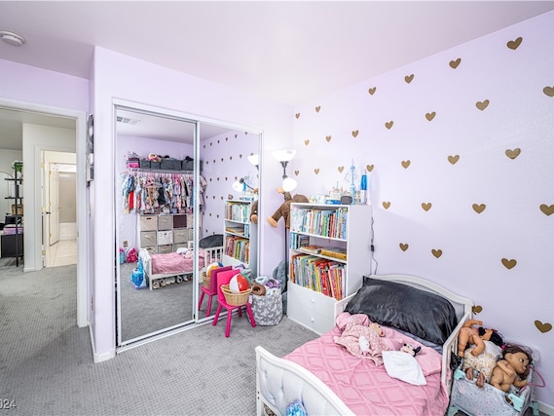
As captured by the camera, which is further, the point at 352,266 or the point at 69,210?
the point at 69,210

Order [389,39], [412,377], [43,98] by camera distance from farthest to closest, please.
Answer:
[43,98], [389,39], [412,377]

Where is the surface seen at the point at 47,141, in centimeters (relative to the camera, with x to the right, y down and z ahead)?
(-365, -105, 419)

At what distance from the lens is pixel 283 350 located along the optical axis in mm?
2402

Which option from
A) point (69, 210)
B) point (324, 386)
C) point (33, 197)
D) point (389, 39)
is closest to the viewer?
point (324, 386)

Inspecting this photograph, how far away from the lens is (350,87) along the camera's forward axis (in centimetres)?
281

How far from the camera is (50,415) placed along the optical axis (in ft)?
5.34

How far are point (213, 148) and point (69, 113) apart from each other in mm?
1367

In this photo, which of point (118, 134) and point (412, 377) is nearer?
point (412, 377)

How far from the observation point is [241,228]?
10.4ft

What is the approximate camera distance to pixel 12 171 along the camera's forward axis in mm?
6432

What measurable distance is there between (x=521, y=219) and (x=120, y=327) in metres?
3.22

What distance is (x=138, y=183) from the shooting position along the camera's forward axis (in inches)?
102

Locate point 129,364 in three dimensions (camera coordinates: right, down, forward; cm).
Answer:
(-118, 126, 213)

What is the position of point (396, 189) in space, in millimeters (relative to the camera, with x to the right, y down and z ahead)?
(1094, -169, 2474)

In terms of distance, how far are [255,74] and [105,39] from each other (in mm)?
1211

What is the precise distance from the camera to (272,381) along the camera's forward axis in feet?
4.84

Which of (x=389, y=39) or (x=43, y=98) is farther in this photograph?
(x=43, y=98)

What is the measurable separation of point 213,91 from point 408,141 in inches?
76.3

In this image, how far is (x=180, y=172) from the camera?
2.78 meters

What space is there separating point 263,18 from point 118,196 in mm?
1821

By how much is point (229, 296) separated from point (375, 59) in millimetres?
2510

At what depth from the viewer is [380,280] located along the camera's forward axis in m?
2.38
